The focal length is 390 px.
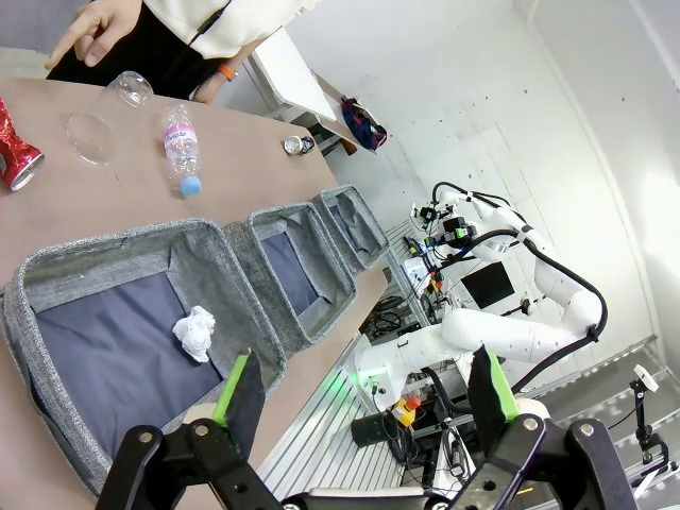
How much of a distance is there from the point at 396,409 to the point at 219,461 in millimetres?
1127

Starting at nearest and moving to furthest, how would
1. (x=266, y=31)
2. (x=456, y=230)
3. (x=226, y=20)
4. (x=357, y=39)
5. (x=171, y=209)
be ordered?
(x=171, y=209), (x=226, y=20), (x=266, y=31), (x=456, y=230), (x=357, y=39)

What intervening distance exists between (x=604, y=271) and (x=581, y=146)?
1.295 m

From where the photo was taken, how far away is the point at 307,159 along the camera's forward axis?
3.688 feet

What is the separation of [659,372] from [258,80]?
417.9 cm

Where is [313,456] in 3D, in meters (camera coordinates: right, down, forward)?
(-0.066, 0.426, 0.767)

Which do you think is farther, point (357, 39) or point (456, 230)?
point (357, 39)

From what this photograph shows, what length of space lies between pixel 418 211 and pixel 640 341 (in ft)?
11.042

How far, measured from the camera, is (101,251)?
330mm

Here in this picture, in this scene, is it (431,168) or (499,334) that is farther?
(431,168)

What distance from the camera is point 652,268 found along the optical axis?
9.416 ft

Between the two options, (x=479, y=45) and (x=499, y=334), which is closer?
(x=499, y=334)

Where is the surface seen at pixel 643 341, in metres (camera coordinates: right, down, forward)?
(3.329, 0.898, 3.302)

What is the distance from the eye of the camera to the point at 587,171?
321.4 centimetres

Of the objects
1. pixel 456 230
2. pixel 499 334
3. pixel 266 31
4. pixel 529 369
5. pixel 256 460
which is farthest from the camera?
pixel 529 369

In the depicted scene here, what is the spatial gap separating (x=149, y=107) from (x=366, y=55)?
3.370m

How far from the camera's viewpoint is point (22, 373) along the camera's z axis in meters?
0.228

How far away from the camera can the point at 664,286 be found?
105.74 inches

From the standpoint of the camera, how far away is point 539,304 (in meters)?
3.579

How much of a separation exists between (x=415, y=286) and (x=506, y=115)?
7.613 feet

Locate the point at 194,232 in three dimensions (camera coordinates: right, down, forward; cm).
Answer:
(-18.6, -3.6, 45.7)

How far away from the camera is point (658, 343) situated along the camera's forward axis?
3.131 m

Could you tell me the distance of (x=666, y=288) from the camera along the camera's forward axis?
2.650 metres
